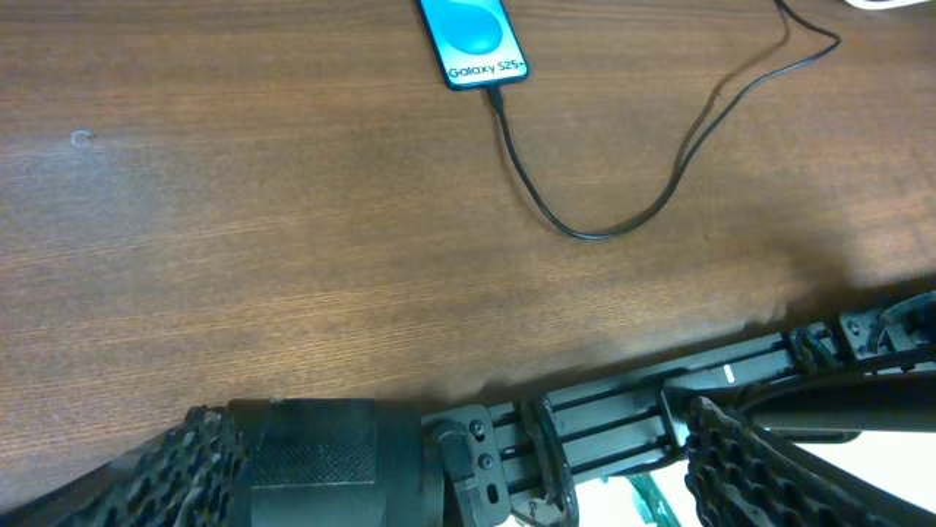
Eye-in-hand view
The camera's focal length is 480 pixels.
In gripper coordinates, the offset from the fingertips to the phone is 1 cm right, 6 cm up and 37 cm forward.
